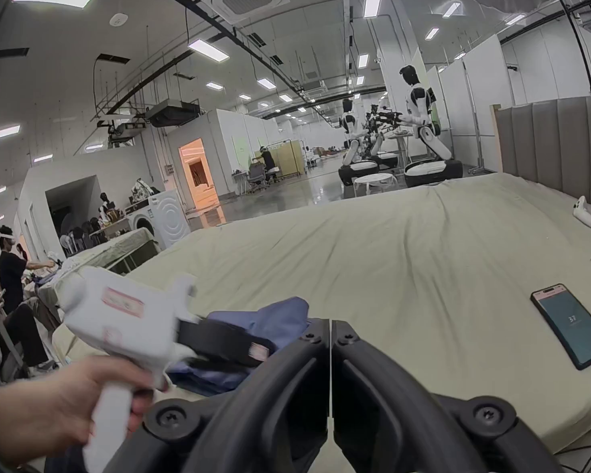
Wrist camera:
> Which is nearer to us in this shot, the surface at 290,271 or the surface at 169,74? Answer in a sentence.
Looking at the surface at 290,271 and the surface at 169,74, what sits nearer the lens is the surface at 290,271.
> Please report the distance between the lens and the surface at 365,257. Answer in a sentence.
Judging by eye, the surface at 365,257 is 0.53 m from the camera.
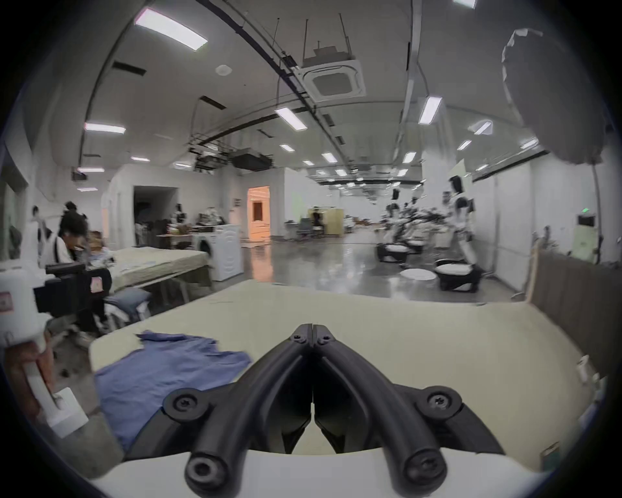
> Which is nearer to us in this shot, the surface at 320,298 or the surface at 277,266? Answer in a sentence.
Looking at the surface at 320,298 and the surface at 277,266, what sits nearer the lens is the surface at 320,298.
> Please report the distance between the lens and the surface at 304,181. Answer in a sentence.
Judging by eye, the surface at 304,181 is 8.49 m from the camera.
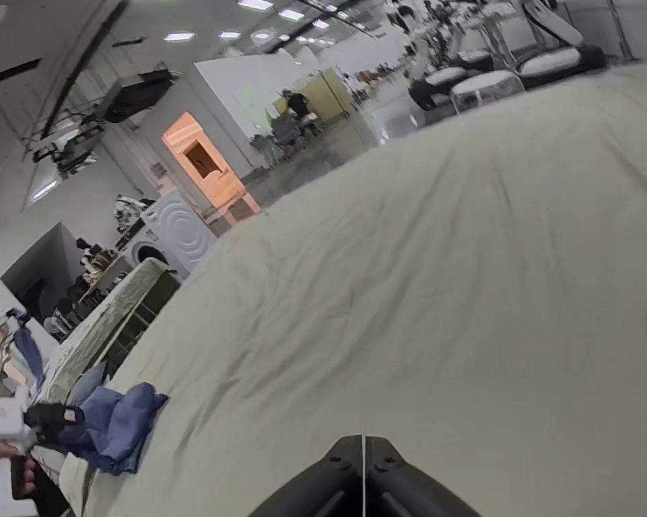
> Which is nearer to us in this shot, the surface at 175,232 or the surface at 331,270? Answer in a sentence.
Looking at the surface at 175,232 and the surface at 331,270, what sits nearer the lens is the surface at 331,270.
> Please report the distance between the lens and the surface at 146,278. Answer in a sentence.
Judging by eye, the surface at 146,278 is 1.92 m from the camera.
